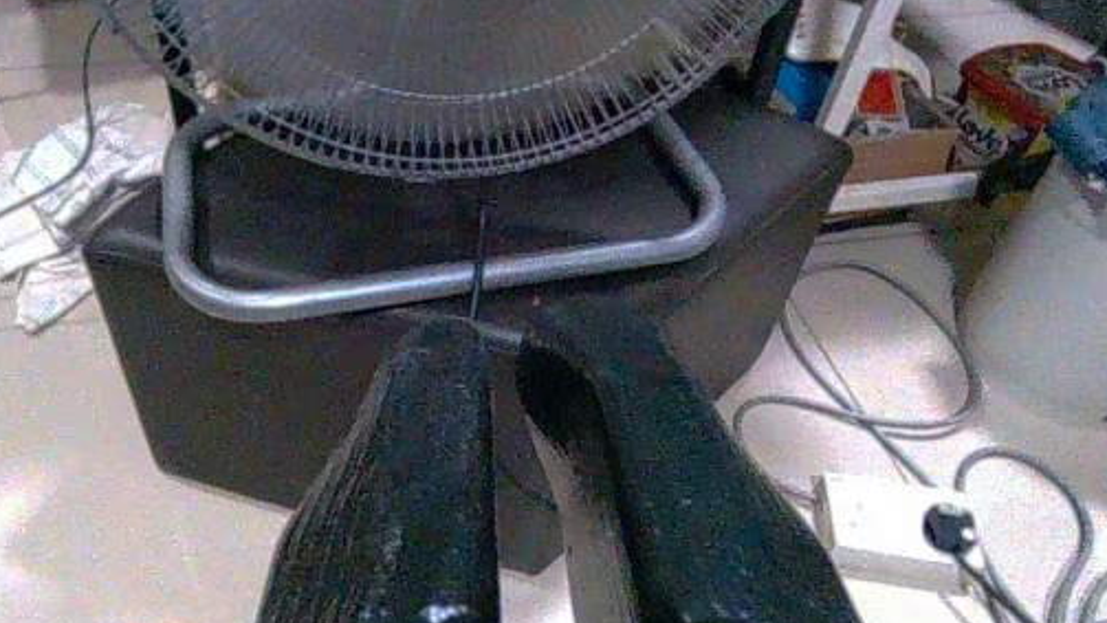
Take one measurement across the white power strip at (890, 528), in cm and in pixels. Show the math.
True size: about 9.5 cm
Edges: (882, 581), (899, 481)
Size in the image = sqrt((899 - 882)^2 + (581 - 481)^2) = 101 px
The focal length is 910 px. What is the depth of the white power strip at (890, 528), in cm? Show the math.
Distance = focal length * true size / size in the image = 910 * 9.5 / 101 = 85.6 cm
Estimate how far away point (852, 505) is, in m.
0.85
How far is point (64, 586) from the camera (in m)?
0.79
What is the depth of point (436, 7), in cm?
50.8
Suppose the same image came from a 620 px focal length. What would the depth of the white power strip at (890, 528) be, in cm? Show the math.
Distance = focal length * true size / size in the image = 620 * 9.5 / 101 = 58.3 cm
